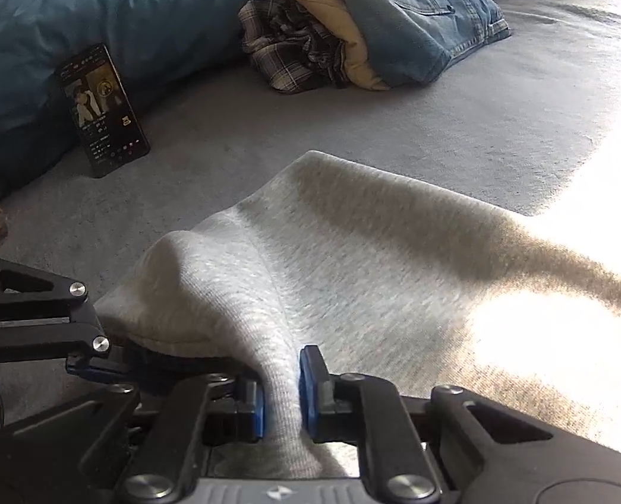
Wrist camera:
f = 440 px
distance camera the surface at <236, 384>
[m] 0.104m, roughly.
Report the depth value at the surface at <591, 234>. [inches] About 9.3in from the camera.
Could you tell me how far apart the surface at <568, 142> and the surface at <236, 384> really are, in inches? My estimate is 12.9in.
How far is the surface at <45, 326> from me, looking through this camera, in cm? Maybe 17.3cm.
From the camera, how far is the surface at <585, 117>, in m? The camera is 0.327m from the surface at <585, 117>.
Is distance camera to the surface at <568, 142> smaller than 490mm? yep
